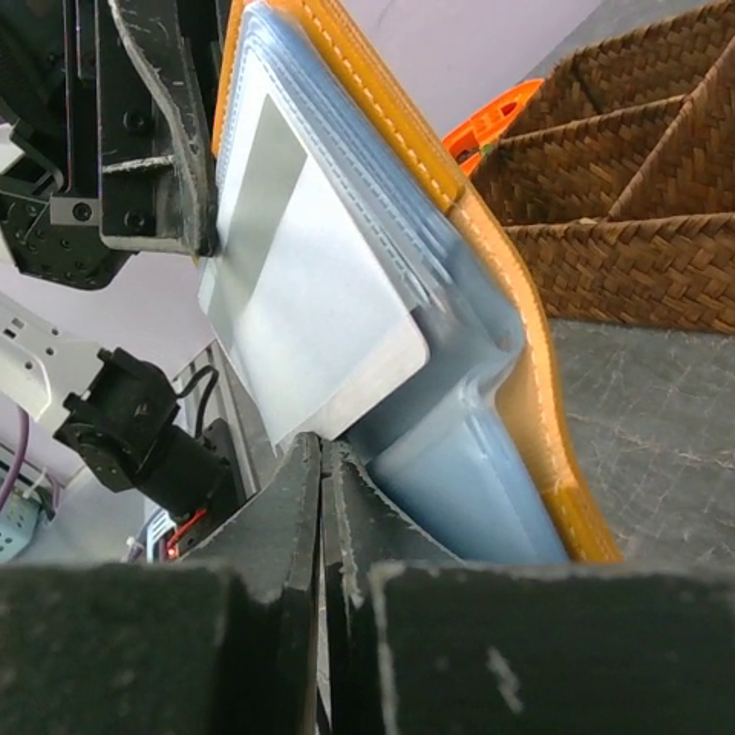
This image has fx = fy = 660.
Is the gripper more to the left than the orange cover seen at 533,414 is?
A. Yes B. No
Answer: A.
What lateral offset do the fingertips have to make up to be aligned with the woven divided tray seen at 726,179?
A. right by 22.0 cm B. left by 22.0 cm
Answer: A.
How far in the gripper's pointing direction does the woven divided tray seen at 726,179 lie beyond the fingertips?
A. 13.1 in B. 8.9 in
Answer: B.
